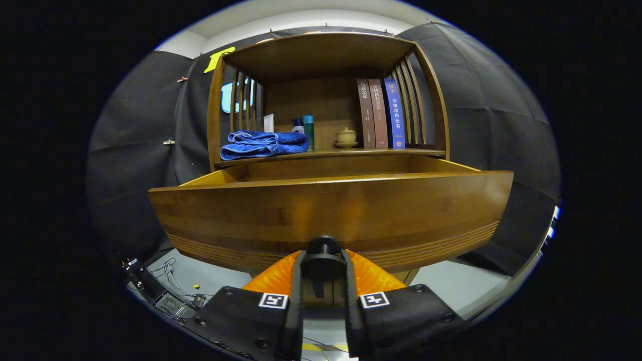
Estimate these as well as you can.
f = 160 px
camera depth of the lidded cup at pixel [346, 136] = 528 mm.
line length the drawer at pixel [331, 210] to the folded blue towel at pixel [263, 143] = 261 mm.
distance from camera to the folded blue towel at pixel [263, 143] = 321 mm.
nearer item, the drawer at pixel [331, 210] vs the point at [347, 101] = The drawer at pixel [331, 210].
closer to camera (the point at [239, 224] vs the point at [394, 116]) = The point at [239, 224].
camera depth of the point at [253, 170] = 365 mm.
